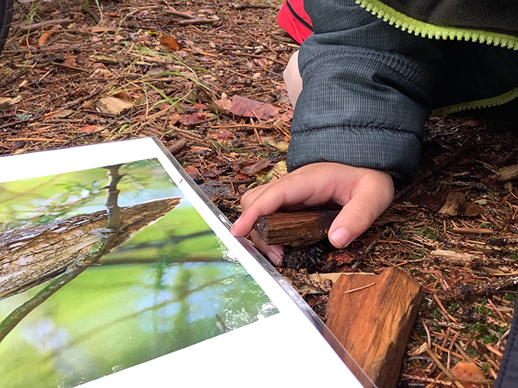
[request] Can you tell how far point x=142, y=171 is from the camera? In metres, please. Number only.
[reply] 0.404
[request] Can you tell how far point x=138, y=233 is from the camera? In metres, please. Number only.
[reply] 0.345
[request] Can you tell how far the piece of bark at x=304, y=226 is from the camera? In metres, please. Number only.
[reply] 0.352
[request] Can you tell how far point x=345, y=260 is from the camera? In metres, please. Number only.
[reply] 0.356
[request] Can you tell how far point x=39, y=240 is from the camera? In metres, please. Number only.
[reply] 0.340
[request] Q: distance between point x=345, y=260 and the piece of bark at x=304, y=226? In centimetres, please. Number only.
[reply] 3.7
